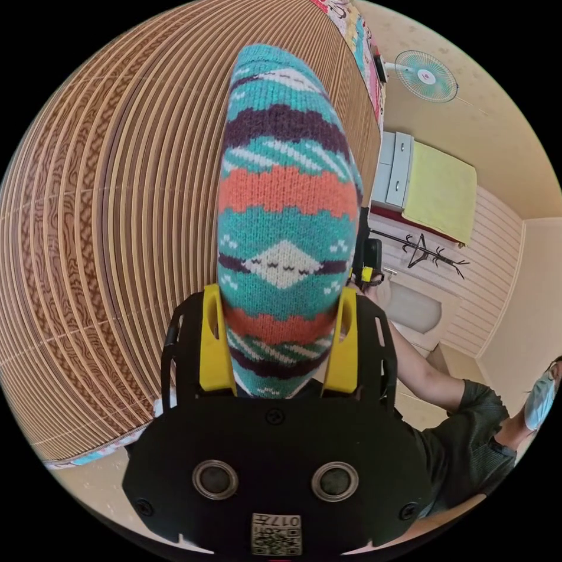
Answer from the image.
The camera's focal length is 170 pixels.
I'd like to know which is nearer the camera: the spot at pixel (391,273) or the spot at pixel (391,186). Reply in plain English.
The spot at pixel (391,186) is in front.
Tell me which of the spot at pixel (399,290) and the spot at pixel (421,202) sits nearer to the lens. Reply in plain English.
It's the spot at pixel (421,202).
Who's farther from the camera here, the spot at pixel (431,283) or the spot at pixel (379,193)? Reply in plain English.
The spot at pixel (431,283), I'd say.
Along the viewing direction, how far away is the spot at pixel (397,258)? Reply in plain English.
Somewhere near 6.3 feet.
